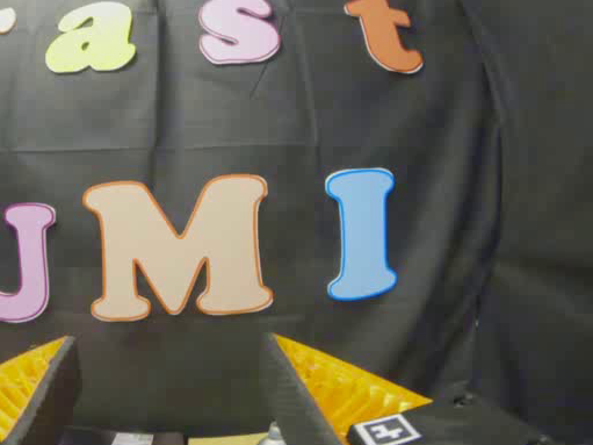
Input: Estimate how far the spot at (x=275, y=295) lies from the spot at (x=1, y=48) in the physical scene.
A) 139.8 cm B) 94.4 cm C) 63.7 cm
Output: B)
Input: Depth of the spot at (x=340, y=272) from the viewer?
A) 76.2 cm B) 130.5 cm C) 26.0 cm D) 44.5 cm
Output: A)
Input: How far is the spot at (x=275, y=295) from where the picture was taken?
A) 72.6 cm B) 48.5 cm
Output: A)
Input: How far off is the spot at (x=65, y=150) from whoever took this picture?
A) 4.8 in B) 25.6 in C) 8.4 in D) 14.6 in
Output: B)
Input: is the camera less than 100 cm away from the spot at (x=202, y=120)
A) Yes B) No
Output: A)
